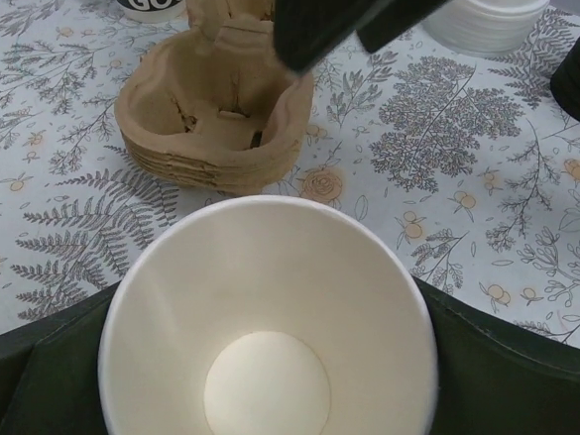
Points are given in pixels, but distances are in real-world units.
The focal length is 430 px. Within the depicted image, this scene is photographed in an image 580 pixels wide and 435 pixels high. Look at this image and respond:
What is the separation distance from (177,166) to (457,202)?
0.610ft

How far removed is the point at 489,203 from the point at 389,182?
0.068 metres

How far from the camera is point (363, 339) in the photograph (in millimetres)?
130

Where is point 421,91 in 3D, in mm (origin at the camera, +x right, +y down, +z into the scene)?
(107, -103, 351)

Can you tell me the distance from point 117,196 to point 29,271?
2.74 inches

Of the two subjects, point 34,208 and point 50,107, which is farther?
point 50,107

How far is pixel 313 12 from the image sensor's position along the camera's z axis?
0.117 meters

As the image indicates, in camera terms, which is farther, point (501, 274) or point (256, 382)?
point (501, 274)

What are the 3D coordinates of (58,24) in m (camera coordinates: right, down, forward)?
(-0.210, -0.175, 0.380)

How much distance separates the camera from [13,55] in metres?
0.354

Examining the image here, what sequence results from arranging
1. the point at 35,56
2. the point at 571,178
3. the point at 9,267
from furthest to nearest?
the point at 35,56
the point at 571,178
the point at 9,267

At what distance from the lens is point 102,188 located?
11.17 inches

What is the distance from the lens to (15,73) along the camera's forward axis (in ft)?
1.122

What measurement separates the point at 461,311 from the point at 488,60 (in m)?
0.341

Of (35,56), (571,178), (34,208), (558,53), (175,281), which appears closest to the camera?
(175,281)

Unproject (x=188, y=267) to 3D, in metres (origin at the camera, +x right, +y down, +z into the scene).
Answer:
(-0.031, 0.015, 0.131)

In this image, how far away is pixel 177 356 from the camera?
0.132 metres

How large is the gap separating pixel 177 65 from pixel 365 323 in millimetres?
211

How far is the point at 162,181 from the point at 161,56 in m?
0.080

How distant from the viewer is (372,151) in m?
0.313

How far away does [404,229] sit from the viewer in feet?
0.910

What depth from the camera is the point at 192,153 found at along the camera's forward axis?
0.219 m

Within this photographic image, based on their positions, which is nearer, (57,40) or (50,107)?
(50,107)
